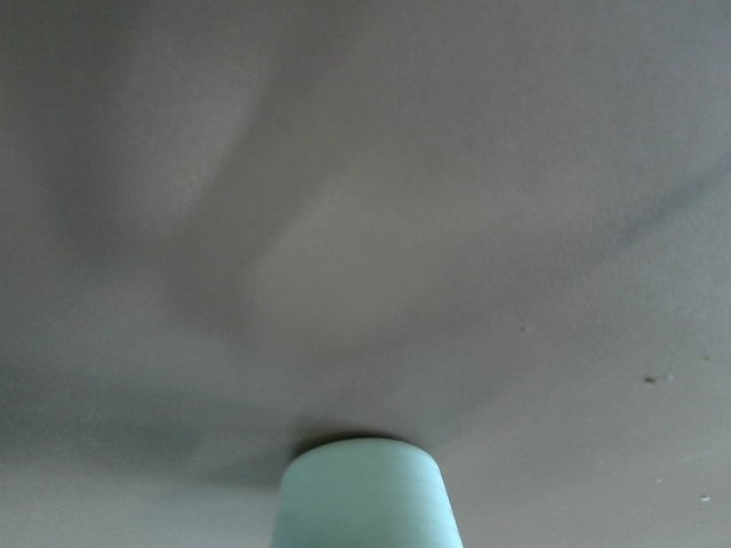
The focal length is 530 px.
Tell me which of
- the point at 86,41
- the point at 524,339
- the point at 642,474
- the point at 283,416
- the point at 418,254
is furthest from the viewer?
the point at 642,474

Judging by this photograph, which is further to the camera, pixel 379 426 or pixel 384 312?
pixel 379 426

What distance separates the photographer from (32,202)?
100mm

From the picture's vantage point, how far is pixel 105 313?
0.125 metres

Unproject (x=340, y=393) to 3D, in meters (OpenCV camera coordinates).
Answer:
(-0.008, 0.036, 0.159)

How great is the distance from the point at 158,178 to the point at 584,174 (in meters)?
0.082

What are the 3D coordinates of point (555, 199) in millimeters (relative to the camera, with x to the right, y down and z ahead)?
(39, -15, 109)

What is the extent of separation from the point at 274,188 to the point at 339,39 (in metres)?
0.031

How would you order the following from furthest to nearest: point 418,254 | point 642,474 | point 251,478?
1. point 642,474
2. point 251,478
3. point 418,254

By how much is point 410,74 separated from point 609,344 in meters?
0.102

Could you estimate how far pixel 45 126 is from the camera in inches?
3.51

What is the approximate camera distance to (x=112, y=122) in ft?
0.294

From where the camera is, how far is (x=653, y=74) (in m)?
0.090

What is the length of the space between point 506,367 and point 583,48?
9.4 centimetres

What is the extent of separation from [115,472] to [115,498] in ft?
0.082

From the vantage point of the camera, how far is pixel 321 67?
8.5cm

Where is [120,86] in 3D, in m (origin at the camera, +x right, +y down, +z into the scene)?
(-0.040, -0.030, 0.085)

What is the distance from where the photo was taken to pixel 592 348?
0.493 feet

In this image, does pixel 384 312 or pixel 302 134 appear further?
pixel 384 312

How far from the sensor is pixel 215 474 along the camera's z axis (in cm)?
19.5

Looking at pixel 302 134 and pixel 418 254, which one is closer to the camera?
pixel 302 134

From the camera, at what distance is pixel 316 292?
0.124 meters
